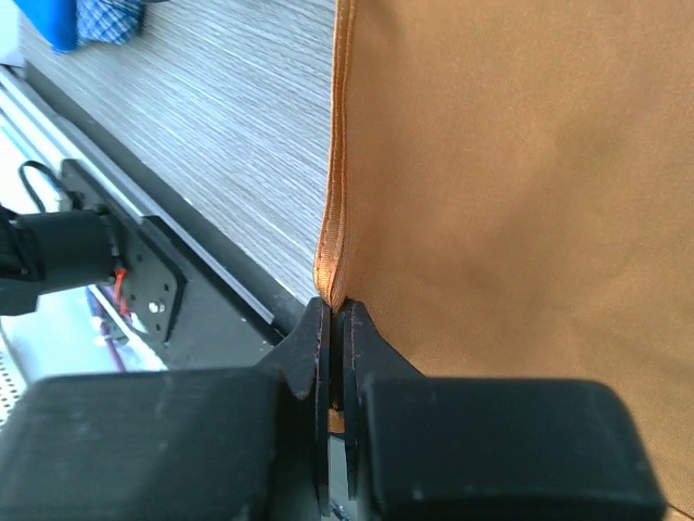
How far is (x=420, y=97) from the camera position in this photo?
0.17 metres

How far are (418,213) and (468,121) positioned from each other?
43mm

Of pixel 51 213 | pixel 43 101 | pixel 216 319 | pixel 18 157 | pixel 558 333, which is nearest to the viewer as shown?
pixel 558 333

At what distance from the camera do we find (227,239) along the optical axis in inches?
11.91

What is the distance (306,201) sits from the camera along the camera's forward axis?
0.23 meters

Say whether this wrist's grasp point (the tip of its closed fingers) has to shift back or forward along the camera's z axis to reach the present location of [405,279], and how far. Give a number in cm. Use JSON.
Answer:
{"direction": "forward", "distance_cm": 5.0}

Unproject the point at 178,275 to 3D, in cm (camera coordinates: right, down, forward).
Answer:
(-12.5, 1.1, 31.0)

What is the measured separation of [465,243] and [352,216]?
0.05 metres

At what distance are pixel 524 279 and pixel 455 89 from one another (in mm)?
80

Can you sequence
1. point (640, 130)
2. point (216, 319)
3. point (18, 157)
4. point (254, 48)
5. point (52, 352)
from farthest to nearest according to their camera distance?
point (52, 352), point (18, 157), point (216, 319), point (254, 48), point (640, 130)

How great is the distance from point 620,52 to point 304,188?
148 mm

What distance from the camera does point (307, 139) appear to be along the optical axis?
0.725 feet

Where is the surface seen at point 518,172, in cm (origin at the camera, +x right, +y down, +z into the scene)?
(6.5, -3.3, 16.1)

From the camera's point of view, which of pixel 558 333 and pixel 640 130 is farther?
pixel 558 333

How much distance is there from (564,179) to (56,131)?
45.4cm

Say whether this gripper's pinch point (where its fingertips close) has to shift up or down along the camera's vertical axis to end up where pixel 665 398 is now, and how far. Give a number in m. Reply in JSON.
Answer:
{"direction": "down", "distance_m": 0.030}

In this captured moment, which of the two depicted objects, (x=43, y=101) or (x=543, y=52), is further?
(x=43, y=101)

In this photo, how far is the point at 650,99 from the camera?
0.14m

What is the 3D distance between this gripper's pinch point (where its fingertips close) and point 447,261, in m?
0.06

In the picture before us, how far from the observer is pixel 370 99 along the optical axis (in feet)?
0.60

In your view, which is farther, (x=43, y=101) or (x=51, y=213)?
(x=43, y=101)

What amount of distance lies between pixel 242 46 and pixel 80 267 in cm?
20.8

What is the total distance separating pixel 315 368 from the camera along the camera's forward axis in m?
0.09

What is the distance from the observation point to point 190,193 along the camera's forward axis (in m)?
0.29

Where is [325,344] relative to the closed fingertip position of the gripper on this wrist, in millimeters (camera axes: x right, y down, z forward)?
(-3, 2, -47)

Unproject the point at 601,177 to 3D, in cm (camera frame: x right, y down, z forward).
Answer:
(8.9, -2.9, 14.8)

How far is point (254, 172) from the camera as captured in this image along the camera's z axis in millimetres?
250
